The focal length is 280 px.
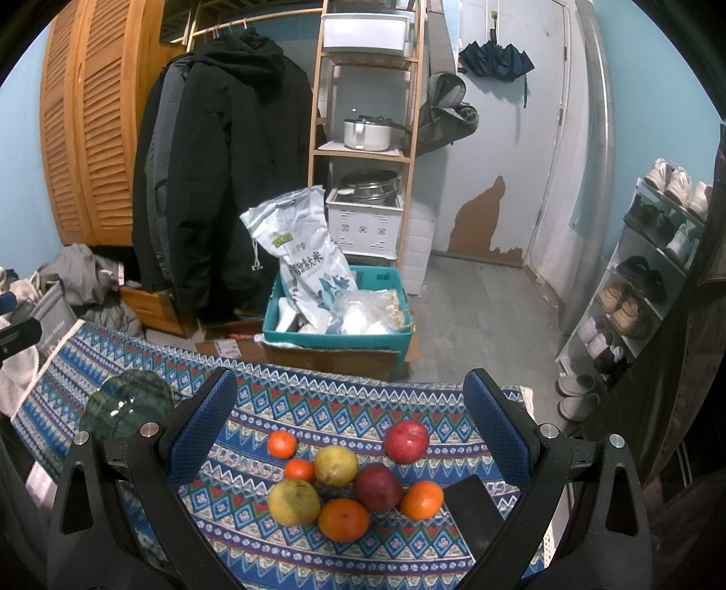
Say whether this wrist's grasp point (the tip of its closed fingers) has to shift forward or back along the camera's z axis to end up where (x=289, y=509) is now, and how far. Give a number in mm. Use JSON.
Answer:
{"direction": "forward", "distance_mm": 135}

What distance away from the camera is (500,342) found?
1120mm

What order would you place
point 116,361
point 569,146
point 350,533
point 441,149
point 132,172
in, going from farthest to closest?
point 569,146, point 441,149, point 132,172, point 116,361, point 350,533

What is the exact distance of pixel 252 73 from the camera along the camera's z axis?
21.18 inches

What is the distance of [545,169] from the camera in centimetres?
128.3

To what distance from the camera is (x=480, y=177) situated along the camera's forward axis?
140.0 centimetres

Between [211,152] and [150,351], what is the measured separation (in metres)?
0.479

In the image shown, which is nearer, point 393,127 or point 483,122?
point 393,127

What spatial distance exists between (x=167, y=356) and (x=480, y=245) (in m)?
1.752

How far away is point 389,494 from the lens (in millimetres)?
297

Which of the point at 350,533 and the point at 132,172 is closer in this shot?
the point at 350,533

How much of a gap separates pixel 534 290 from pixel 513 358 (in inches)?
27.54

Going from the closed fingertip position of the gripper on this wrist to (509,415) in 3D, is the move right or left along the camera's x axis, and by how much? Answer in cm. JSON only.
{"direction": "right", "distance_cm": 4.9}

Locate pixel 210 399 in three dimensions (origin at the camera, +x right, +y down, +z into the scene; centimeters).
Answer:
(-4.8, 3.6, 8.2)

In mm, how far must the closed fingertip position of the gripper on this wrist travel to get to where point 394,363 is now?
599

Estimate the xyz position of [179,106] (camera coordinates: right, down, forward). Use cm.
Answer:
(-43.6, -47.4, 48.9)

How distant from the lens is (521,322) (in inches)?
48.55

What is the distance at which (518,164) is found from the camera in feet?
4.296

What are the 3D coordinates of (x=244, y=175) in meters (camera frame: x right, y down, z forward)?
(-0.261, -0.287, 0.606)

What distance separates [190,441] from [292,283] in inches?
24.59

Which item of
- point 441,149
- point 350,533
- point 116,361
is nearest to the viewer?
point 350,533

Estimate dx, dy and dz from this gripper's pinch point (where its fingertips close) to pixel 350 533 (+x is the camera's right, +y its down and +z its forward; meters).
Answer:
(-0.001, 0.266, 0.128)

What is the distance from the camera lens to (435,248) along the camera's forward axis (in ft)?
5.636

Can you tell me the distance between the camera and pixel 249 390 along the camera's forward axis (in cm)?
45.7

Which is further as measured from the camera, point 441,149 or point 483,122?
point 483,122

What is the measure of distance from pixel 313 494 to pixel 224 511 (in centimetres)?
14.4

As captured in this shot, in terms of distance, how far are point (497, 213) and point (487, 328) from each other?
78.3 cm
